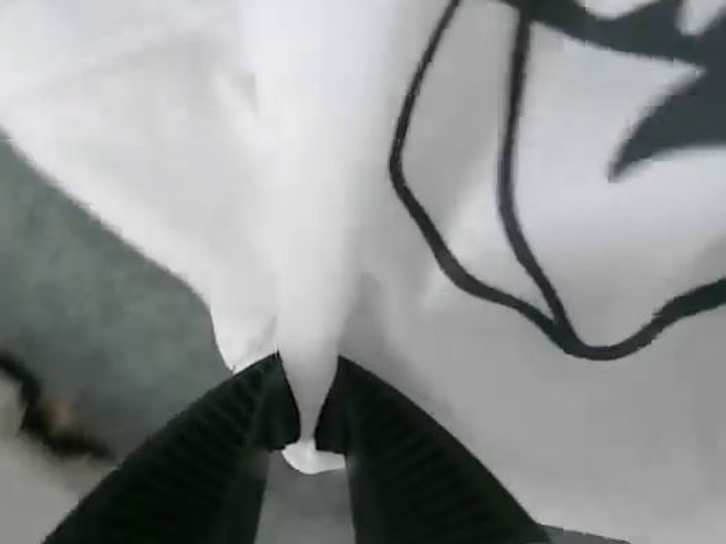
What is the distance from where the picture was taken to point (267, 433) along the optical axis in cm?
11.2

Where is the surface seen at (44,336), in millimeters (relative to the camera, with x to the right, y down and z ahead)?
(-106, 21, 204)

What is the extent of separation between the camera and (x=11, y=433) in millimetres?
232

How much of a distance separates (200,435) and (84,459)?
0.168 metres

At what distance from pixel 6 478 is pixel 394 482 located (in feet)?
0.617

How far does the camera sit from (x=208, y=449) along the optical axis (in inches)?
3.90

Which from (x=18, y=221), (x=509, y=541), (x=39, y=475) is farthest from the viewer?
(x=39, y=475)

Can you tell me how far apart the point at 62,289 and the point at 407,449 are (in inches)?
5.21

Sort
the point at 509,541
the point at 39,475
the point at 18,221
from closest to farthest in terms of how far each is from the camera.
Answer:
the point at 509,541 → the point at 18,221 → the point at 39,475

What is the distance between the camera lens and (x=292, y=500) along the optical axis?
0.229 meters

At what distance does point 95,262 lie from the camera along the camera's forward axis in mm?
177

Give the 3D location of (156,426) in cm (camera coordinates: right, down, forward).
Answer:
(-7.4, 5.5, 22.1)

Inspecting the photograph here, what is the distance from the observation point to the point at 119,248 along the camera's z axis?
0.560 feet

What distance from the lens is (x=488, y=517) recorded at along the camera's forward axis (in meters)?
0.088

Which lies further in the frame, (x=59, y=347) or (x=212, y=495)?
(x=59, y=347)

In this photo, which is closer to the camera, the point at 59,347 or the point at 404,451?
the point at 404,451

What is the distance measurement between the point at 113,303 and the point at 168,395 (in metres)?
0.040

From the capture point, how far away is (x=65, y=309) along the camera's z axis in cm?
19.3

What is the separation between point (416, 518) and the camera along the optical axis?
87mm

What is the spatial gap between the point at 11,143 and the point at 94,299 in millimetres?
52

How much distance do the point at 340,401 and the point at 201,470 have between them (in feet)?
0.102

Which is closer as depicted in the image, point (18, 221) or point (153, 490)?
point (153, 490)

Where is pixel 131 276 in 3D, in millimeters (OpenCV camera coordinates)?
(-66, 1, 176)
